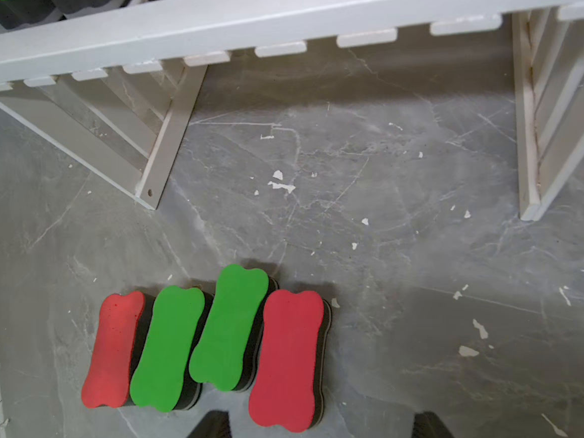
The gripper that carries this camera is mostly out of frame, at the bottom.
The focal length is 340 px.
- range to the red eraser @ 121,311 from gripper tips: 19.8 centimetres.
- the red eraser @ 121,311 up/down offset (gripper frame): 6.2 centimetres down.
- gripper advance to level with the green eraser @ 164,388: 8.4 centimetres.
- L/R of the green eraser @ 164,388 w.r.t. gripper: Left.
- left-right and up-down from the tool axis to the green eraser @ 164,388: 9.3 centimetres left / 8.3 centimetres down.
